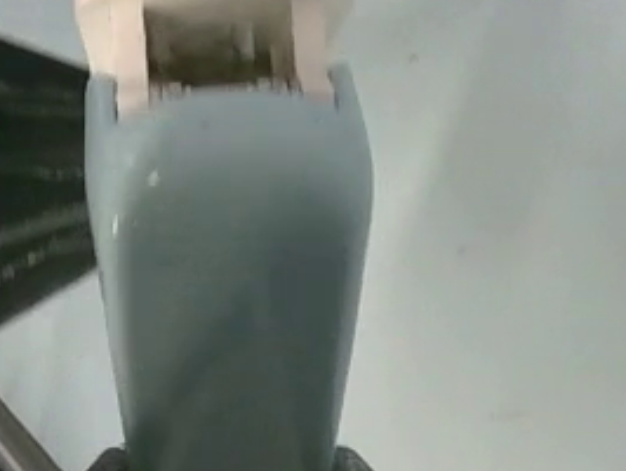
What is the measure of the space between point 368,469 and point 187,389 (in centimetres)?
2.8

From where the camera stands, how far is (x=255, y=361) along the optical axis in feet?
0.371

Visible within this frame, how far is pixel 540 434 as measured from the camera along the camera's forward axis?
23.9cm

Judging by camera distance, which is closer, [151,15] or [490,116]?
[151,15]

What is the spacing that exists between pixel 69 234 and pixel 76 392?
20.2cm

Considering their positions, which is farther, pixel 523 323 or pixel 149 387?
pixel 523 323

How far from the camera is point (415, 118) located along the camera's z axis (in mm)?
270

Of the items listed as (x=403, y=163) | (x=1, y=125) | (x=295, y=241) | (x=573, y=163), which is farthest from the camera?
(x=403, y=163)

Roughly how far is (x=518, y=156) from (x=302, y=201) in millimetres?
158

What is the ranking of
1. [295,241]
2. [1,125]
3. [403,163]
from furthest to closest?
[403,163], [1,125], [295,241]

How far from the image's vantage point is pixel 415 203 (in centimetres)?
26.9

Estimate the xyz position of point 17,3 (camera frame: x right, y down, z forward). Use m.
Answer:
(-0.133, -0.104, 0.421)

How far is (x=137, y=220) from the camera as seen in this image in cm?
9.9

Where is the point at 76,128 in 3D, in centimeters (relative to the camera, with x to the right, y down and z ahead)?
(-4.6, -2.1, 18.0)

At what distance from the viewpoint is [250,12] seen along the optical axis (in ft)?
0.359

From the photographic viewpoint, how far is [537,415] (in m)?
0.240

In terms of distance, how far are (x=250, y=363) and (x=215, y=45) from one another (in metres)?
0.038

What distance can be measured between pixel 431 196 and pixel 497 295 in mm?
35

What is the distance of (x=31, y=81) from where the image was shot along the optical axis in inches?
6.84

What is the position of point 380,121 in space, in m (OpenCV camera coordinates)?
(0.019, -0.033, 0.279)

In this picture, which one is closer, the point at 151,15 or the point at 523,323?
the point at 151,15

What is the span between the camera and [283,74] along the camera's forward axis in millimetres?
111

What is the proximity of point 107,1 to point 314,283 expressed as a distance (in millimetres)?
39
